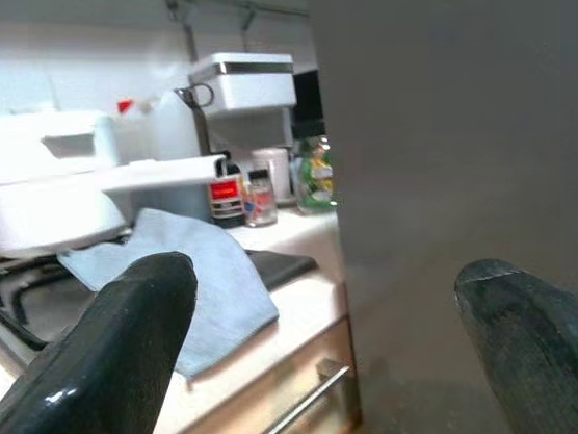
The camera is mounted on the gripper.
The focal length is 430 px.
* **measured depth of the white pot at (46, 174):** 54.0cm
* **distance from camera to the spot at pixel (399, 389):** 37.7cm
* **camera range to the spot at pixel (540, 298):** 7.4cm
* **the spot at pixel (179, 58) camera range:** 94.1cm
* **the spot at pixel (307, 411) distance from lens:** 39.1cm
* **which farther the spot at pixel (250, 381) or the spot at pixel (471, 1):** the spot at pixel (250, 381)
